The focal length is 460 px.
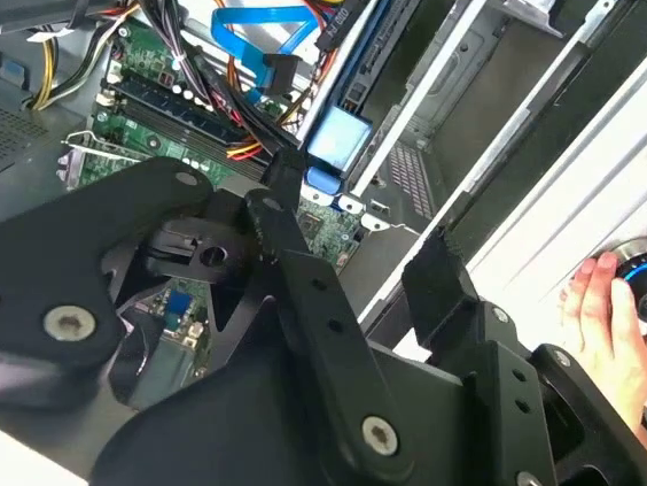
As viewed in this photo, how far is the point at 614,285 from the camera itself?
0.39m

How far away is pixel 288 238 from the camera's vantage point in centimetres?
10.1

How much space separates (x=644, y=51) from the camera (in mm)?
170

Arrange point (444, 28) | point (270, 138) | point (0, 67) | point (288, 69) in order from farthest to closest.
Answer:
point (0, 67) > point (270, 138) > point (444, 28) > point (288, 69)

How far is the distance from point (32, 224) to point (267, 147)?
228 millimetres

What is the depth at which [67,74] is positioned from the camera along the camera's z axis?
0.35m

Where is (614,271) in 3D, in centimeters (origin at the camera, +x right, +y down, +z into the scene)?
(26.2, 2.6, 40.1)

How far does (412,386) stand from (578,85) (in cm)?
15.8

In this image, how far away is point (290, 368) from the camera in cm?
7.5

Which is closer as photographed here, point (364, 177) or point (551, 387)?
point (551, 387)

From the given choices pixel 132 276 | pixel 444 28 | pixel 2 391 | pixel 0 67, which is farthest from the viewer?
pixel 0 67

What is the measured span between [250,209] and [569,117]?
0.495 feet

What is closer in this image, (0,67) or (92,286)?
(92,286)

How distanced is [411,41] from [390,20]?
1.3cm

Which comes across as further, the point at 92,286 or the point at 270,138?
the point at 270,138

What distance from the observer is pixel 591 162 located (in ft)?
1.23

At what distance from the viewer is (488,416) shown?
7.7cm

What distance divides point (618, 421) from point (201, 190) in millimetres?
104

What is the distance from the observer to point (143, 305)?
43.7 cm

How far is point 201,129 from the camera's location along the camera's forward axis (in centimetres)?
36.0

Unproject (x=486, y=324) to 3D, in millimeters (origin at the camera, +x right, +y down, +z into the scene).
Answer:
(40, 20, 110)

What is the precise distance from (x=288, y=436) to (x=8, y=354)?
3.7 cm

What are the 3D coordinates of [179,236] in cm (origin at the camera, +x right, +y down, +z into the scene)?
(-3.0, -0.1, 9.5)
